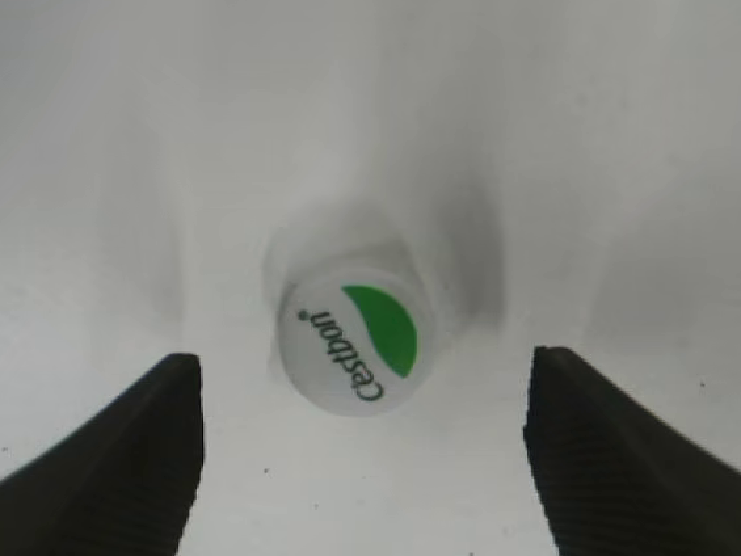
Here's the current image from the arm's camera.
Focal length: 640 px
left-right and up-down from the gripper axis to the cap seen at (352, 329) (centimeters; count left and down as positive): (0.3, -1.4)
